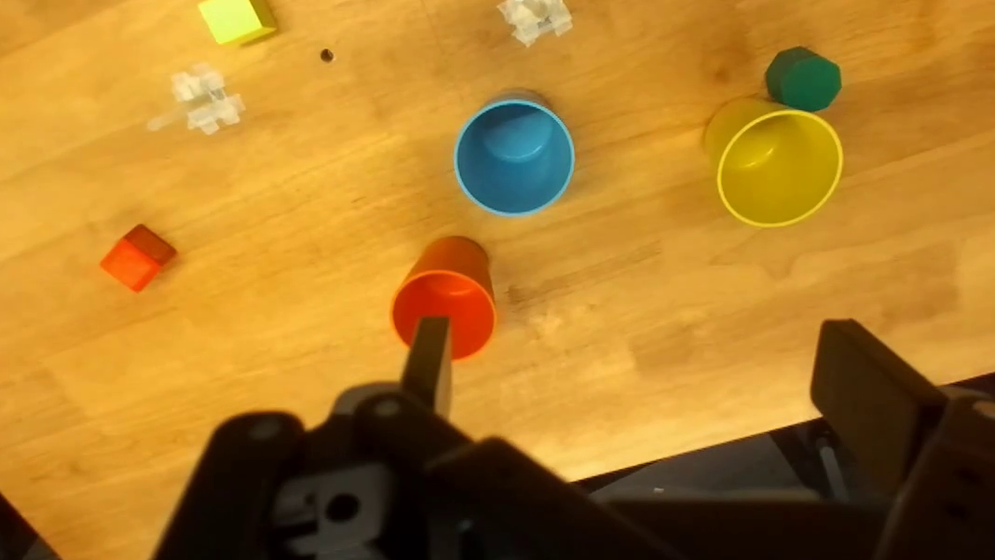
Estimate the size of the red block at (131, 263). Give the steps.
Physical span ≈ 4.5 cm
Edge pixels: (117, 279), (158, 236)
Span in the image = √((158 - 117)² + (279 - 236)²) = 59 px
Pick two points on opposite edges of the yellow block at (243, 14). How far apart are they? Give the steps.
Physical span ≈ 4.2 cm
Edge pixels: (209, 29), (267, 5)
Span in the image = √((267 - 209)² + (29 - 5)²) = 63 px
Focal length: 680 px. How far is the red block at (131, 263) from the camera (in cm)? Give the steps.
Distance from the camera = focal length · physical span / span in the image = 680 · 4.5 / 59 = 51.9 cm
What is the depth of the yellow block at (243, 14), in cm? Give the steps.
Distance from the camera = focal length · physical span / span in the image = 680 · 4.2 / 63 = 45.3 cm
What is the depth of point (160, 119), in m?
0.522
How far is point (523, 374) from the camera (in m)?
0.615
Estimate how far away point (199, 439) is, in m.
0.663
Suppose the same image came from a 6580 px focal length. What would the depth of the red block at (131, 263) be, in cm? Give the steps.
Distance from the camera = focal length · physical span / span in the image = 6580 · 4.5 / 59 = 501.9 cm
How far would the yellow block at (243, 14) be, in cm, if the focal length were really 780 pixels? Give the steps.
Distance from the camera = focal length · physical span / span in the image = 780 · 4.2 / 63 = 52.0 cm
